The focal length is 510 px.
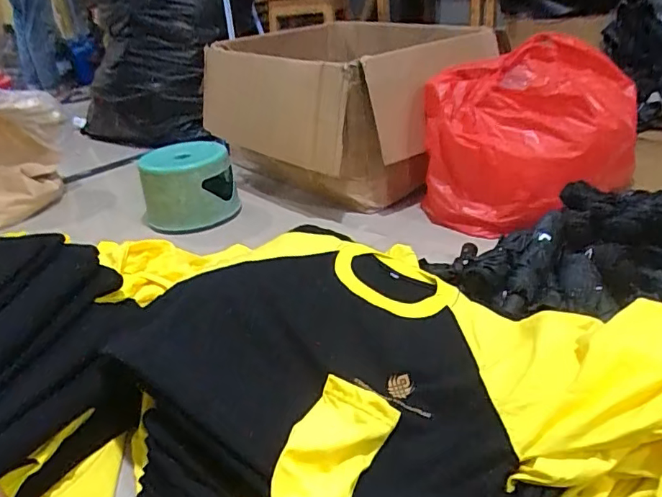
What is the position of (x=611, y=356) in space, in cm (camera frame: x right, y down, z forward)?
(26.1, 10.0, 47.7)

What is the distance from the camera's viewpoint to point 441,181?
1.227 m

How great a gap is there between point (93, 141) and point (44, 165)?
2.452ft

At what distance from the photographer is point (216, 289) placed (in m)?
0.751

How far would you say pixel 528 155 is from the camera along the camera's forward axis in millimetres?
1095

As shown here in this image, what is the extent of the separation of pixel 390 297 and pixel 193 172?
2.317 feet

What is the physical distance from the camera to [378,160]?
123.4 cm

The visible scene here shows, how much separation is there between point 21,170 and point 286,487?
51.02 inches

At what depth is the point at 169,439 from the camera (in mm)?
621

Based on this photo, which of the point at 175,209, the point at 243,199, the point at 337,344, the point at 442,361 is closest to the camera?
the point at 442,361

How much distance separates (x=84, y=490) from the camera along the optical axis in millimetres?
666

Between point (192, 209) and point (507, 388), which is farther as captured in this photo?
point (192, 209)

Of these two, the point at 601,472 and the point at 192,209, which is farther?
the point at 192,209

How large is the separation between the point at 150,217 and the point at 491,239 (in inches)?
32.71

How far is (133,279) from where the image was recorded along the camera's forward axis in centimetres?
88.3

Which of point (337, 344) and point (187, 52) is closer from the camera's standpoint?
point (337, 344)

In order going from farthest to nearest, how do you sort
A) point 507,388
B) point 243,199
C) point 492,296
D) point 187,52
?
point 187,52
point 243,199
point 492,296
point 507,388

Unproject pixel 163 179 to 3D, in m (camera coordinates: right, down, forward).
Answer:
(-0.405, -0.167, 1.245)

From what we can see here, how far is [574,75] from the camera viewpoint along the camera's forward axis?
1108 mm

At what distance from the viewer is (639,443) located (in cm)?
43.2

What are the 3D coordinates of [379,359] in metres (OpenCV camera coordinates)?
(0.063, 0.144, 0.672)

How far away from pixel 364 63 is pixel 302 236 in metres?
0.511

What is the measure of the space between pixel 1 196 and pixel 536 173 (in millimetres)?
1373
